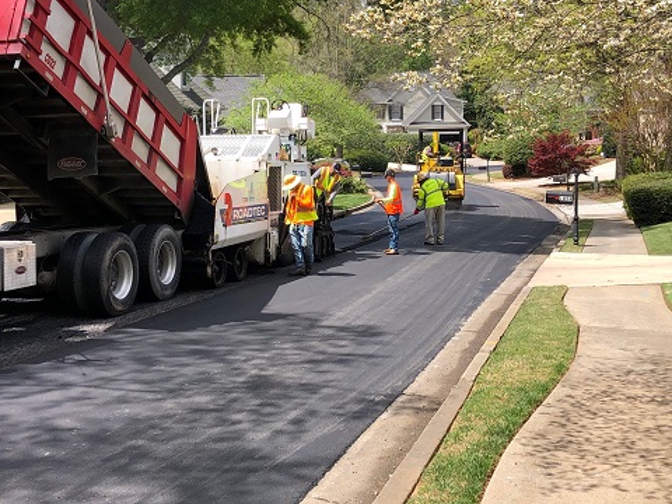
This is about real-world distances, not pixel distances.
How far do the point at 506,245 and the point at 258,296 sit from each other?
28.6 ft

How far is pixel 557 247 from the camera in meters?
20.1

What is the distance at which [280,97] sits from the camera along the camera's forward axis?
38.0m

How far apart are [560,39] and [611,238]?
1279 cm

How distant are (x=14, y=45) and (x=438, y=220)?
12.6m

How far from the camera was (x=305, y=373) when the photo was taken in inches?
341

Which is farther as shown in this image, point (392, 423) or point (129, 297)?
point (129, 297)

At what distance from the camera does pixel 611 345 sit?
9601mm

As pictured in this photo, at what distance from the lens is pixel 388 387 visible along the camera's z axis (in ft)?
27.2

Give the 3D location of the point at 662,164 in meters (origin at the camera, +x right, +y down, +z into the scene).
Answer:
(11.52, -3.09, 33.94)

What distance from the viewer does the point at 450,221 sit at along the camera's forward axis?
26.3 meters

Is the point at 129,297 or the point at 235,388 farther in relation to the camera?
the point at 129,297

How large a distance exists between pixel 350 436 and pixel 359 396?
1.07 meters

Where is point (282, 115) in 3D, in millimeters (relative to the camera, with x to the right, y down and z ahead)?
(-912, -2310, 16155)

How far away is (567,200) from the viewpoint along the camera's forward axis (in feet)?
65.2

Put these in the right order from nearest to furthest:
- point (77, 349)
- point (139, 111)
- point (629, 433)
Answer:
point (629, 433) < point (77, 349) < point (139, 111)

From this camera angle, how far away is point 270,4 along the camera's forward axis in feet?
78.8

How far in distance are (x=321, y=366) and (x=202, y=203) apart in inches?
202

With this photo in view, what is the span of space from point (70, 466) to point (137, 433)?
785mm

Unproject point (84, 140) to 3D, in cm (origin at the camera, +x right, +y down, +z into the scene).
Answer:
(-288, -128, 1090)

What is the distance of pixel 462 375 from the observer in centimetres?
849

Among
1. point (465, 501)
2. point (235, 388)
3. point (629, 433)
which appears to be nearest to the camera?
point (465, 501)

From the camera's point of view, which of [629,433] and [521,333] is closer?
[629,433]
